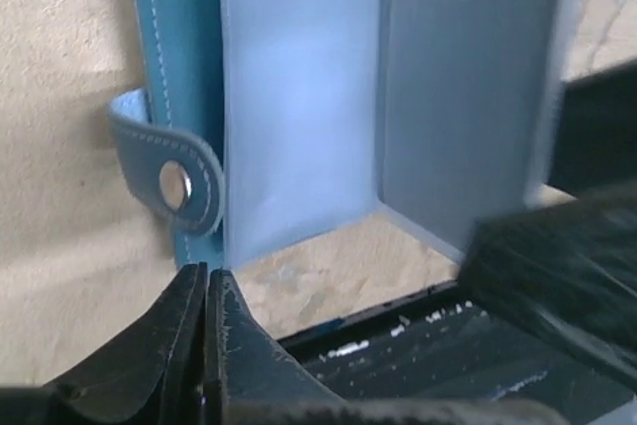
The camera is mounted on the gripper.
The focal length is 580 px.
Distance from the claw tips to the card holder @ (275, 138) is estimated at 0.044 m.
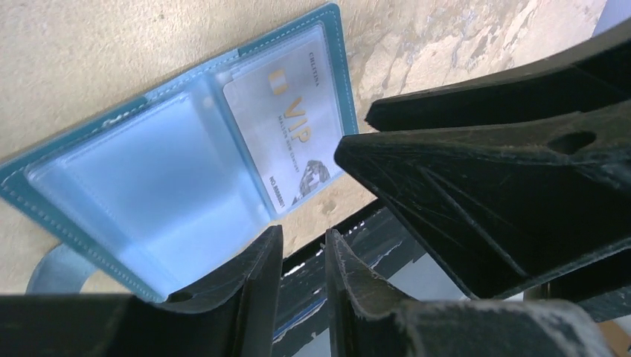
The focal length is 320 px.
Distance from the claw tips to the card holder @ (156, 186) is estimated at 0.068 m.
